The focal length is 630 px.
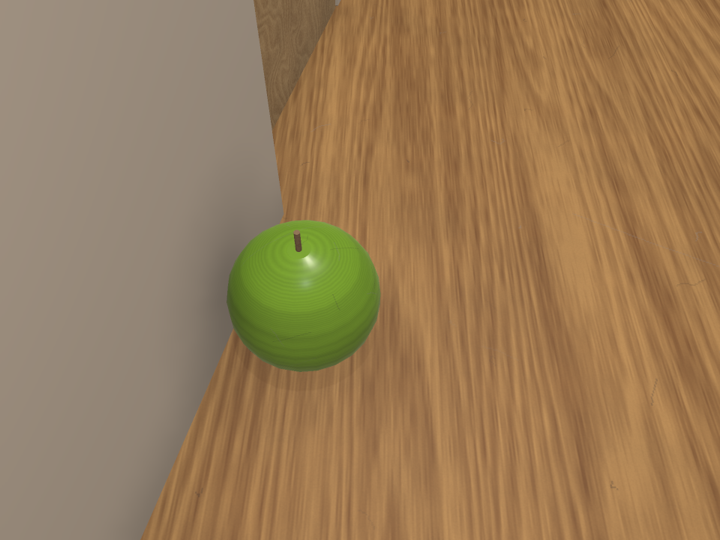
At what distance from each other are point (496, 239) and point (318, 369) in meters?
0.127

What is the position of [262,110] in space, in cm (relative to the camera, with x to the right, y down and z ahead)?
(-4.4, -7.1, 28.4)

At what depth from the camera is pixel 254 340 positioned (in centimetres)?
25.1

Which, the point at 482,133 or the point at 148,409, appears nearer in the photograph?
the point at 148,409

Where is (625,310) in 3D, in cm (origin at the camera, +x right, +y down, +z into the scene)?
(12.7, 1.9, 30.4)

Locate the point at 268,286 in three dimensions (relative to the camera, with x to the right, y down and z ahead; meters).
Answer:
(-0.035, 0.006, 0.243)

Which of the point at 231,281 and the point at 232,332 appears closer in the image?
the point at 231,281

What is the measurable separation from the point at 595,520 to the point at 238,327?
0.158m

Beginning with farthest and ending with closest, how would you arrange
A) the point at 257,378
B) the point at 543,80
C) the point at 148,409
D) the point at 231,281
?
the point at 543,80, the point at 257,378, the point at 231,281, the point at 148,409

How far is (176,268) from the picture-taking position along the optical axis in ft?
0.744

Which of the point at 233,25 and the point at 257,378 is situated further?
the point at 257,378

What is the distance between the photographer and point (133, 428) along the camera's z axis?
0.709ft

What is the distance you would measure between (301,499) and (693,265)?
225mm

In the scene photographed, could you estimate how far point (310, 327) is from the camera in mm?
242

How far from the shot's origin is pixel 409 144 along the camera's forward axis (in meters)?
0.381

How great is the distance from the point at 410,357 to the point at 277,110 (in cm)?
17.2

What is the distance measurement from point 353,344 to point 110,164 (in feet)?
0.399

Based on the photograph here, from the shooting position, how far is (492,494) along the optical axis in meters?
0.249

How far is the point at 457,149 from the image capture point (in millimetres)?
378

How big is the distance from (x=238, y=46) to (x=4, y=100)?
0.127 metres

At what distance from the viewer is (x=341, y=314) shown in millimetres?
246

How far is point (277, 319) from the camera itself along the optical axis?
24.2 centimetres

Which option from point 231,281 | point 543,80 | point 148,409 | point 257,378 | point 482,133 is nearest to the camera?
point 148,409
